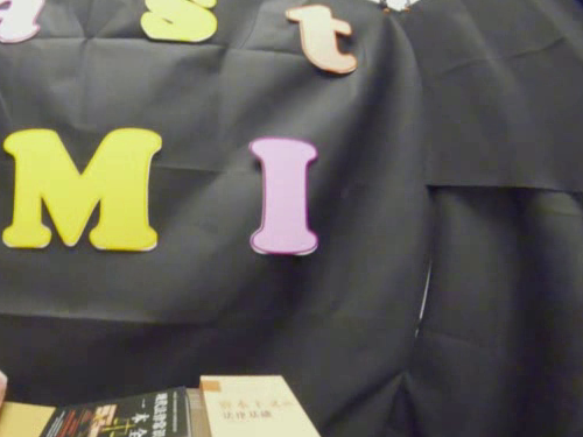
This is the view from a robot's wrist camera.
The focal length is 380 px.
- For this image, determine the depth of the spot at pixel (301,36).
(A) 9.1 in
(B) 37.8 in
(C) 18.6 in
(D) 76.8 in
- B
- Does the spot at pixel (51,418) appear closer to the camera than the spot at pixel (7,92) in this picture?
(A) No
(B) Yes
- B
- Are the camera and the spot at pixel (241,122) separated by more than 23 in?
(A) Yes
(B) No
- A
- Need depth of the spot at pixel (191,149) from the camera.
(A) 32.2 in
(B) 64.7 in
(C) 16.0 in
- A
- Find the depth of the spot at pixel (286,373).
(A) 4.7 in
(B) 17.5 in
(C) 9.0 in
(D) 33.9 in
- D
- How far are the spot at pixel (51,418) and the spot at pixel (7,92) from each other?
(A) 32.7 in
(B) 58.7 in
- A
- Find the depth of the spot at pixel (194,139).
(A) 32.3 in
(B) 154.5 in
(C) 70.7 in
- A
